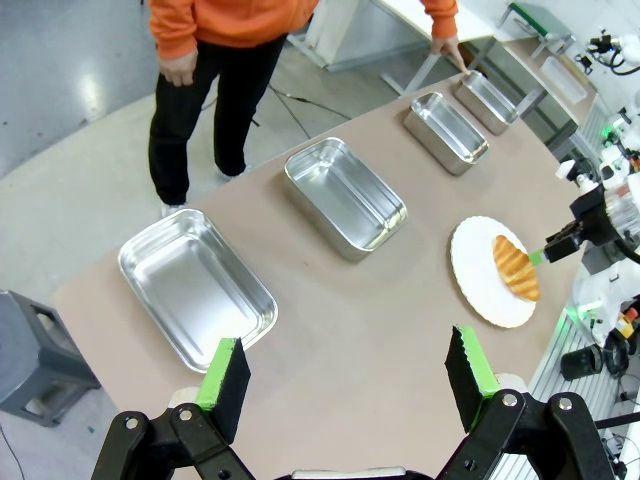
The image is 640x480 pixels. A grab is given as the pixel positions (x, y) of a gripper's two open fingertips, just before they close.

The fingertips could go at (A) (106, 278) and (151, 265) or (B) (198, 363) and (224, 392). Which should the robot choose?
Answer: A

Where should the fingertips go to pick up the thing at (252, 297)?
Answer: [[141, 321], [161, 312]]

